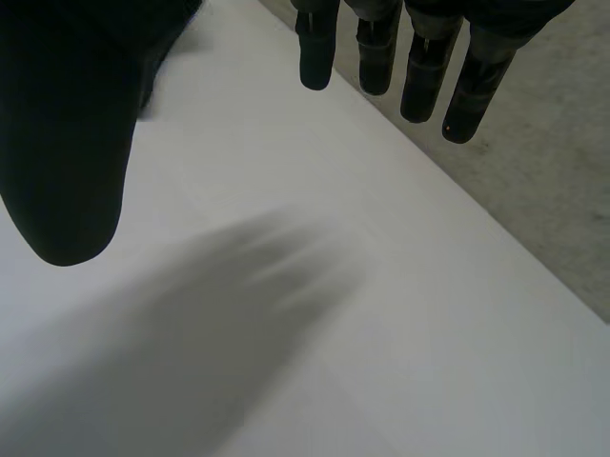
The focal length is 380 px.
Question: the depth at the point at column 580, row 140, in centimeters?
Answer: 55.8cm from the camera.

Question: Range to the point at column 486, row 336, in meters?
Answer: The point at column 486, row 336 sits about 0.434m away.

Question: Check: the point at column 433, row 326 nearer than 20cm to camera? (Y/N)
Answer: N

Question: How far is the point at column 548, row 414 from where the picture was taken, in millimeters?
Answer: 409mm from the camera.

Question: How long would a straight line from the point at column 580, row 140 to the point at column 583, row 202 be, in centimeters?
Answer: I'd say 9.5cm.

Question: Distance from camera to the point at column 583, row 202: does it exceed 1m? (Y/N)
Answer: N

